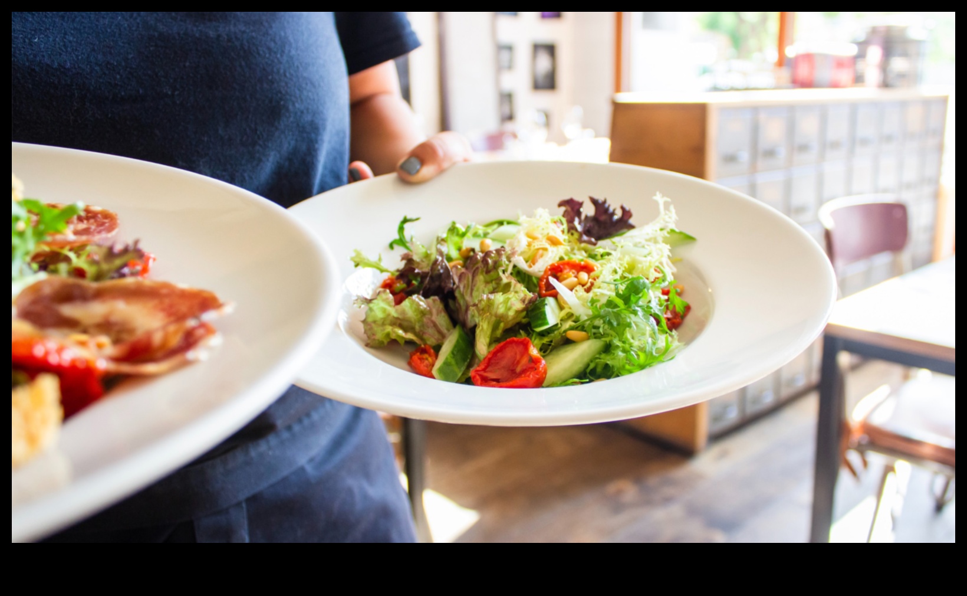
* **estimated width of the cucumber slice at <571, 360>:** 0.8 inches
